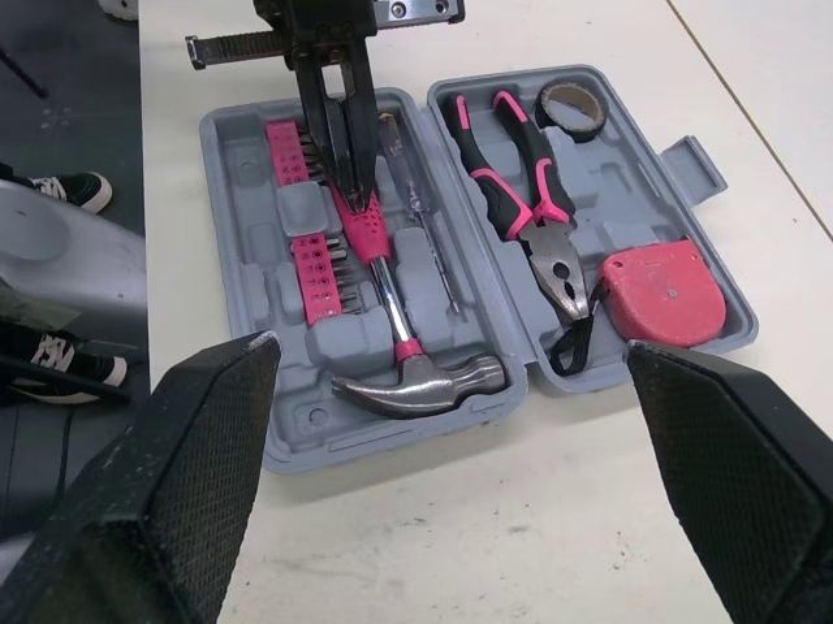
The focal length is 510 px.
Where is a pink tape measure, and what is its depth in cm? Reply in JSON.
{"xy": [664, 293], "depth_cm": 25.0}
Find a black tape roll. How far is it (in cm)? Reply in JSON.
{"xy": [573, 107], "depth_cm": 32.0}
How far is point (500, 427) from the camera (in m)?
0.24
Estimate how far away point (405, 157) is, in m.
0.28
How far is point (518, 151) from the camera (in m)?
0.30
